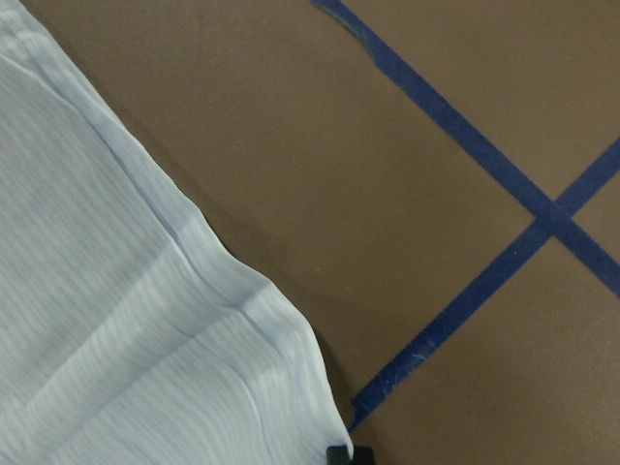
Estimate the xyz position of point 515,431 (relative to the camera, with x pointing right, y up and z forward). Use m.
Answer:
(0.088, -0.086, 0.192)

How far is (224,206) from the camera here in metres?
0.206

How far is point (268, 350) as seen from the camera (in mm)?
190

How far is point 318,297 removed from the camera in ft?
0.659

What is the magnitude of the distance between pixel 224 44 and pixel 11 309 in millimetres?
162

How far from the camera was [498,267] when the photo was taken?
7.61 inches

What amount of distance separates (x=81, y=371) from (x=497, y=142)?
0.215m

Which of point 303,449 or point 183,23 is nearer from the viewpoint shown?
point 303,449

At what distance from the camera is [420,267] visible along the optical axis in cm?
19.7

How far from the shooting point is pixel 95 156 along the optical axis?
20.8cm

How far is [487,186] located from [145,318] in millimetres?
164

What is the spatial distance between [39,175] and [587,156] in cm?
24.8

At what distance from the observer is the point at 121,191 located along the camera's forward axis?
0.680 ft

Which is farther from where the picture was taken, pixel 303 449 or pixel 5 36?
pixel 5 36

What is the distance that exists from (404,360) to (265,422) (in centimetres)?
6.5

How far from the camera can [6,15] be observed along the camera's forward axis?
0.211 m

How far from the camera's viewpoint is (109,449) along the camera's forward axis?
0.677 ft

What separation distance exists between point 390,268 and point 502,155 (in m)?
0.069

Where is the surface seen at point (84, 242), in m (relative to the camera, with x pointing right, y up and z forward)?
(-0.106, -0.005, 0.211)

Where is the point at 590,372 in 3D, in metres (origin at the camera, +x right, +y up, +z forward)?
(0.118, -0.060, 0.189)

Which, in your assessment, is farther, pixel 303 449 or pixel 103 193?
pixel 103 193
